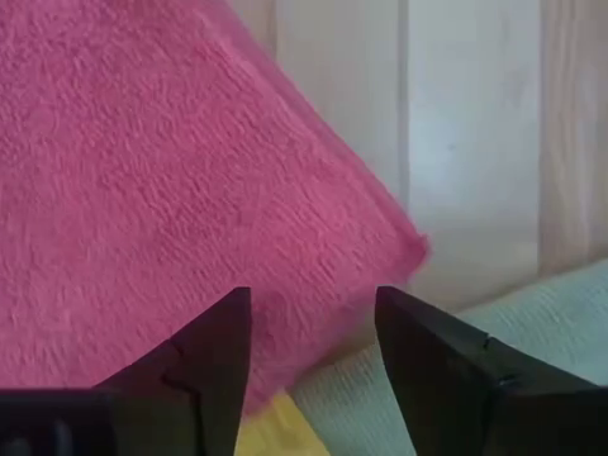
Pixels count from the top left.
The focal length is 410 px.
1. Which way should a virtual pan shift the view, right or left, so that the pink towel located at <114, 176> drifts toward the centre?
left
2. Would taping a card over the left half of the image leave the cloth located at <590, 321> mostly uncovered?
yes
